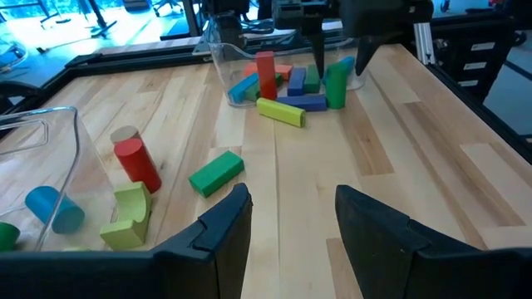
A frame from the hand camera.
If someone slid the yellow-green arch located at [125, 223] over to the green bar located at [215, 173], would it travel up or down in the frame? up
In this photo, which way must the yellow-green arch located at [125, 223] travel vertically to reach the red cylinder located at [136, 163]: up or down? up
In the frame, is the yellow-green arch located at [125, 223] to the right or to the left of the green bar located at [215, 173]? left
